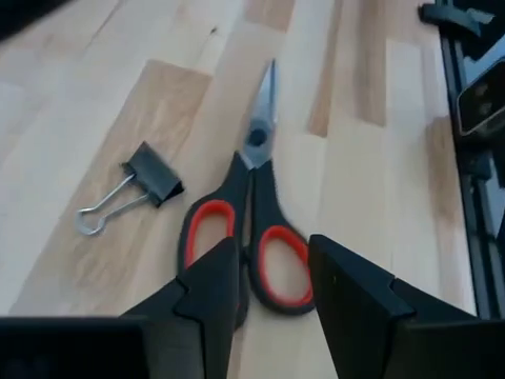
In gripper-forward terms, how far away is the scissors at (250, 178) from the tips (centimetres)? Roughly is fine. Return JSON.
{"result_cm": 10}
